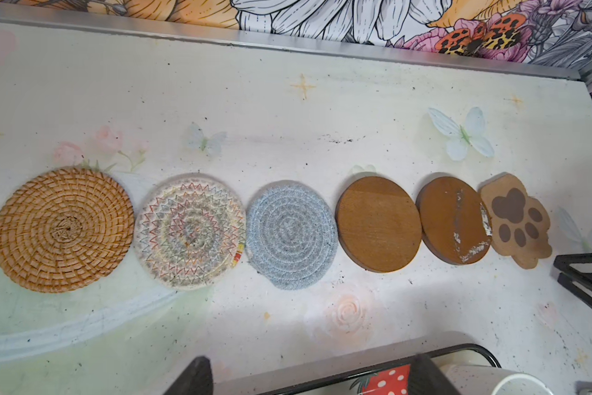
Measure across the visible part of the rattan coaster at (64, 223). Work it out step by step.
Physical size: about 10.6 cm
Opposite edges: (42, 174), (84, 285)
Size in the image = sqrt((84 - 42)^2 + (285 - 174)^2) = 119 px
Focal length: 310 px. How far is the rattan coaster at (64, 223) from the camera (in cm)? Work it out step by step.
Depth = focal length * physical size / size in the image = 310 * 10.6 / 119 = 27.6 cm
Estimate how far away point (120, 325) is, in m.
0.273
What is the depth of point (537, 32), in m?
0.527
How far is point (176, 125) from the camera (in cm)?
34.4
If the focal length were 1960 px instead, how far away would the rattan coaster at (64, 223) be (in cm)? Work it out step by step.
Depth = focal length * physical size / size in the image = 1960 * 10.6 / 119 = 174.6 cm
